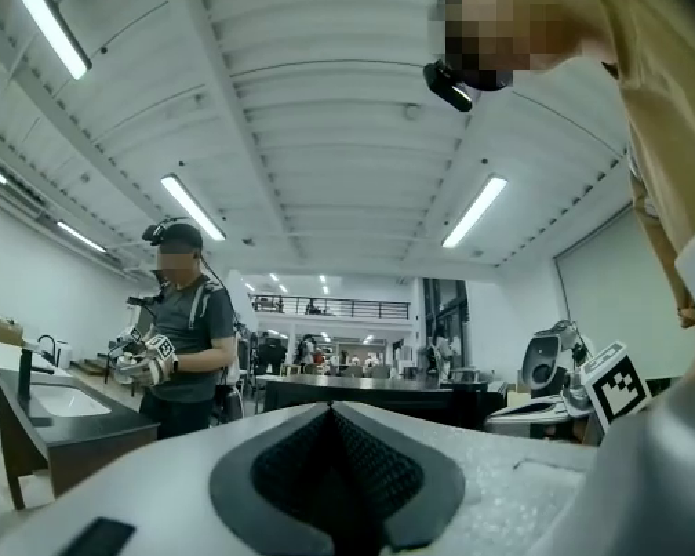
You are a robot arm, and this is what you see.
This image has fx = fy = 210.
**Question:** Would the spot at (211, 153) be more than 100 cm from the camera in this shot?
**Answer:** Yes

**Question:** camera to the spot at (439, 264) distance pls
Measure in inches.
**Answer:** 144.3 in

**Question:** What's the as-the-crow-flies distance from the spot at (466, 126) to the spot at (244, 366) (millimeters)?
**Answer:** 4476 mm

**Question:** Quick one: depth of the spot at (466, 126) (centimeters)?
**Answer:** 150.5 cm

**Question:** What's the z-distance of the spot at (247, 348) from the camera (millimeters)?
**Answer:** 3619 mm

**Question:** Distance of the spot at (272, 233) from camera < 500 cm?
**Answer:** Yes

